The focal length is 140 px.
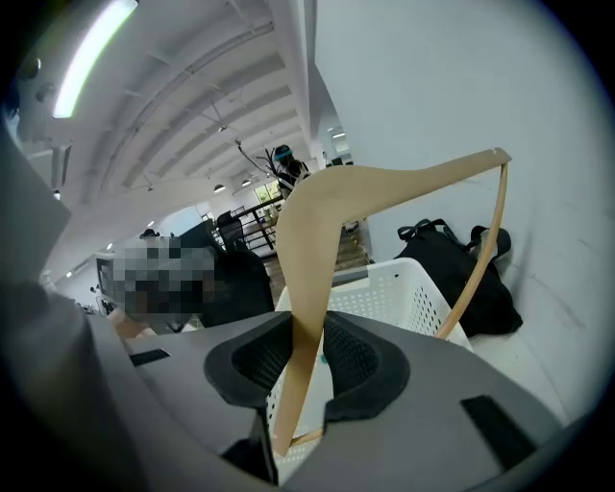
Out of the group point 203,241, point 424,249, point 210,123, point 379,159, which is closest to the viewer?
point 424,249

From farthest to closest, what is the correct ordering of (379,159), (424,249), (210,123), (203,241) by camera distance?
1. (210,123)
2. (379,159)
3. (203,241)
4. (424,249)

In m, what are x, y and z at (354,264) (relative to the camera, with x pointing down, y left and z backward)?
(0.333, -0.612, -1.904)

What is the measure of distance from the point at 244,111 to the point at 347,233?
4.241 metres

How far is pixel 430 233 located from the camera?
14.68 inches

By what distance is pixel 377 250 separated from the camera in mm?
1331

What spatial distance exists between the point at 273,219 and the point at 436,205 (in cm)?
213.4

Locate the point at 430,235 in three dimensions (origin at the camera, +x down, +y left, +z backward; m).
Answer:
(-0.012, -0.362, -0.364)

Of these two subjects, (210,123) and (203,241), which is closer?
(203,241)

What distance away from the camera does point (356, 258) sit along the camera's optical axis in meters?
2.003

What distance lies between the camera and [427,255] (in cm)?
33.3

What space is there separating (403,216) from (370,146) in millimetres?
437

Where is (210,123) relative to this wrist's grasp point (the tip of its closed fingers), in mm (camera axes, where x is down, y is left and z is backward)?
(-3174, 2603, -2757)

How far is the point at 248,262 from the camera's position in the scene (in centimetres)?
47.6

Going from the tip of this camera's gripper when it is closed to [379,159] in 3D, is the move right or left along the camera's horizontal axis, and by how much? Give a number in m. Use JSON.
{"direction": "right", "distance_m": 0.386}

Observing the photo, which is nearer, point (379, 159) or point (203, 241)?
point (203, 241)

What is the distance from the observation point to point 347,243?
2.420m

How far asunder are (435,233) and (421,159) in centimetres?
25.3

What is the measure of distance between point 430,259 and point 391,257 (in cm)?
73.0

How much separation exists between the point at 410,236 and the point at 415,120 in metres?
0.387

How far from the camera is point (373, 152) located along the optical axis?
71.4 centimetres

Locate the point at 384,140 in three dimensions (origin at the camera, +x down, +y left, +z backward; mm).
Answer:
(-455, -350, -552)

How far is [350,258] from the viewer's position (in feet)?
6.684

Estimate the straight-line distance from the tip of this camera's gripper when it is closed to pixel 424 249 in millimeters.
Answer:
418

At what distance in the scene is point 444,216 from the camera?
36.7 centimetres

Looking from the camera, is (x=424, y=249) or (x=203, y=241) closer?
(x=424, y=249)
